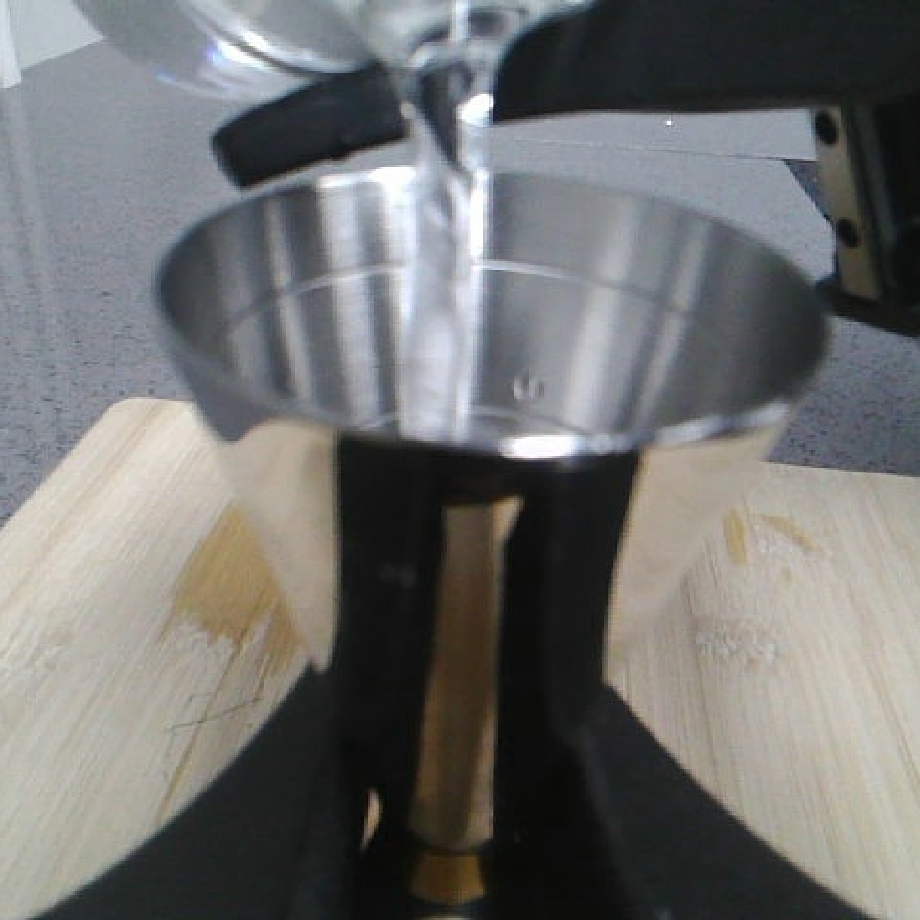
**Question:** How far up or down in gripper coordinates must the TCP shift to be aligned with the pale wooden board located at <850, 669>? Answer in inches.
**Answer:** The gripper should go 2.3 inches down.

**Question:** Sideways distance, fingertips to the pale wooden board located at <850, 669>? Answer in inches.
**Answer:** I'd say 3.6 inches right.

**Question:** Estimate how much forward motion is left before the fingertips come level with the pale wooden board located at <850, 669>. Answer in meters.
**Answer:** Something like 0.085 meters.

